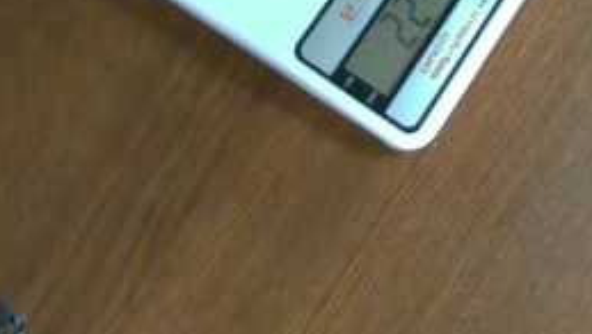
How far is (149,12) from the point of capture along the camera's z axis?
310mm

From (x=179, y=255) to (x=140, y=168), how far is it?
0.123 ft

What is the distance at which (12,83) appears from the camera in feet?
1.020

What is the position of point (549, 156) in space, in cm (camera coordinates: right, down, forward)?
(10.1, -0.4, 28.8)

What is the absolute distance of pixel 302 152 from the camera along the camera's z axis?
297mm

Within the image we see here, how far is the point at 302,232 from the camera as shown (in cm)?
29.2

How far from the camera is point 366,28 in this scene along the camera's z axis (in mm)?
281

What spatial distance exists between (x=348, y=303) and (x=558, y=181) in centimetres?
9.5

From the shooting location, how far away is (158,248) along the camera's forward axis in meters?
0.296

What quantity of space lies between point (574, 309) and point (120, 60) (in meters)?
0.205

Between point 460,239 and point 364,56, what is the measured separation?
0.080m

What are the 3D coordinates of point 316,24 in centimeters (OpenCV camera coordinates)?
(0.8, -5.5, 28.1)

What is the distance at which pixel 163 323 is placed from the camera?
11.50 inches

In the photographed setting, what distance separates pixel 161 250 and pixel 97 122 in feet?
0.189

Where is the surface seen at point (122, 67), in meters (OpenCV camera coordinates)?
(-0.069, -0.041, 0.308)

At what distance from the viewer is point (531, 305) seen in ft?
0.923

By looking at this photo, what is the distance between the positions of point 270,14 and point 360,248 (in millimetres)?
96

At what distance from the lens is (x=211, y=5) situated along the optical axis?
0.928 feet
